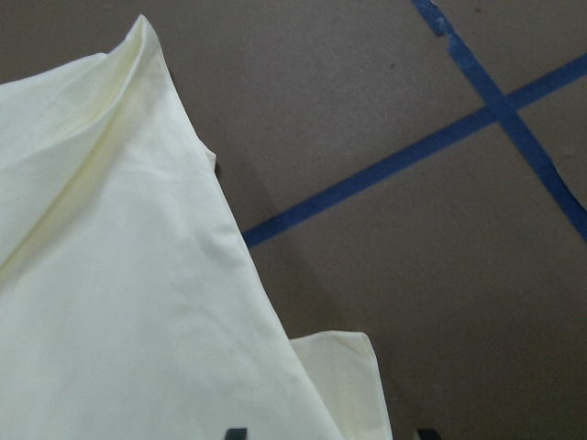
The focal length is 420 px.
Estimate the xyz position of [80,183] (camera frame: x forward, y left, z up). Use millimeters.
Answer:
(241, 122, 20)

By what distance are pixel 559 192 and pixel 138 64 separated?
0.24m

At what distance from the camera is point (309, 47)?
25.0 cm

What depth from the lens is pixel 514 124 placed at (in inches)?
8.35

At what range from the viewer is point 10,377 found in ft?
0.73

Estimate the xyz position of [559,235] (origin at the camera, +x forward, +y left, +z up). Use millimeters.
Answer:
(195, -122, -8)

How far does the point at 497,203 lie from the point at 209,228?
14.4 centimetres

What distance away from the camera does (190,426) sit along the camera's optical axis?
0.20 metres

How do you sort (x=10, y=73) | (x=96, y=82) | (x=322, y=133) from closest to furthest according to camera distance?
(x=322, y=133) < (x=96, y=82) < (x=10, y=73)

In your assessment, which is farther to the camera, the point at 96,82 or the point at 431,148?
the point at 96,82

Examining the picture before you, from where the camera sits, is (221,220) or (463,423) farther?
(221,220)

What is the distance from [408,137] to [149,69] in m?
0.16

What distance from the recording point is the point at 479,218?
0.20 meters

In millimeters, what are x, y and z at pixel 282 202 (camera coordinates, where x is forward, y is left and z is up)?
(229, 6, 9)

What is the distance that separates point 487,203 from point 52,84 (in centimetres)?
26.5

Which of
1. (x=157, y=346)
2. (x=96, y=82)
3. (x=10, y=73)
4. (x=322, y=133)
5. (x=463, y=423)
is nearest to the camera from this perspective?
(x=463, y=423)

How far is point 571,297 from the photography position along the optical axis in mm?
187

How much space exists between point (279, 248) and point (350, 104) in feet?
0.29

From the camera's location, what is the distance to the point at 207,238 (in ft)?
0.72

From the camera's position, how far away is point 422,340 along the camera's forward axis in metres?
0.20

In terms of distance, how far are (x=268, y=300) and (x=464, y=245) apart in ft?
0.32

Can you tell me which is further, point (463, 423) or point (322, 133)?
point (322, 133)

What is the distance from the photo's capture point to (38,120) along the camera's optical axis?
26.0cm
